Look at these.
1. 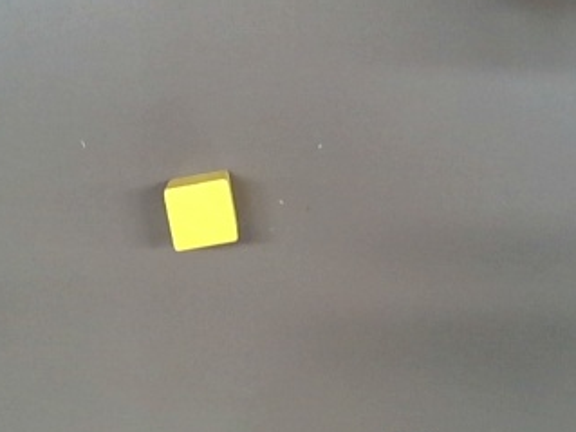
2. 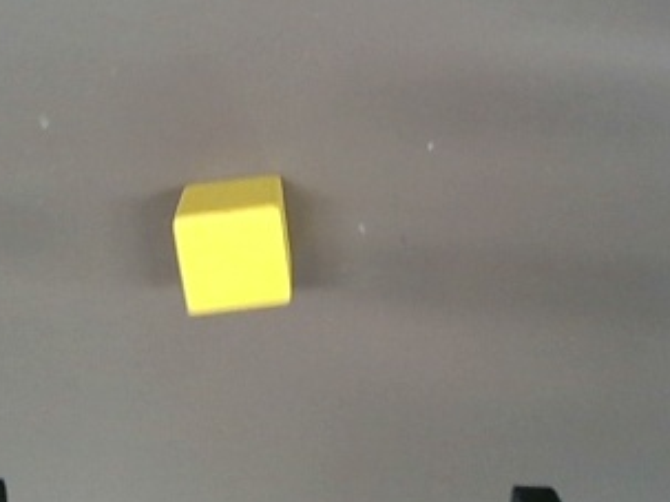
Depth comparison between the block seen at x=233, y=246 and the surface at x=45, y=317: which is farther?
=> the surface at x=45, y=317
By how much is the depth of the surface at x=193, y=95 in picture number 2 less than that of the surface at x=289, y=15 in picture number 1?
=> 132mm
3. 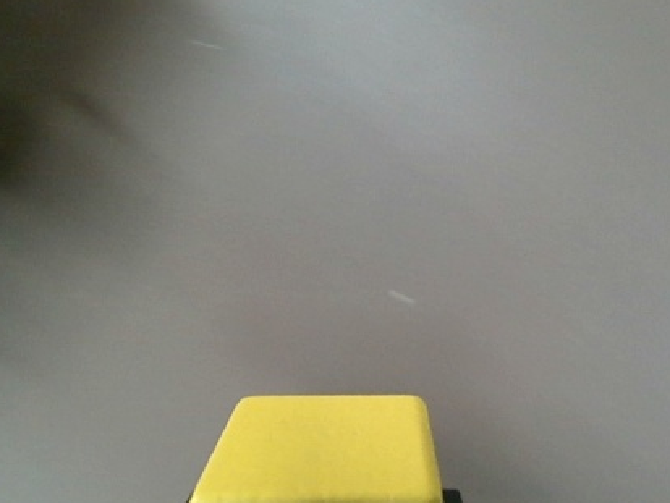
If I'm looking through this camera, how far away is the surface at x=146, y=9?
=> 381mm
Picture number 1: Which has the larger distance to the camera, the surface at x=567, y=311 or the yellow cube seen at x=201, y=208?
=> the surface at x=567, y=311
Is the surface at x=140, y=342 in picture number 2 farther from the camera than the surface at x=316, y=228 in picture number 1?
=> no
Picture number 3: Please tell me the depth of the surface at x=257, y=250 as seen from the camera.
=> 387mm
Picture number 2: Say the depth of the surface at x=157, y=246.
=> 444mm
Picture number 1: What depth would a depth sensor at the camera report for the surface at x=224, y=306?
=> 596mm
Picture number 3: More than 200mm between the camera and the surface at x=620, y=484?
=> yes
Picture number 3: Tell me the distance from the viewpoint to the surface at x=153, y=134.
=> 388mm
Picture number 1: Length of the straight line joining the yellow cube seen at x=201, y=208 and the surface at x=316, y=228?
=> 108mm
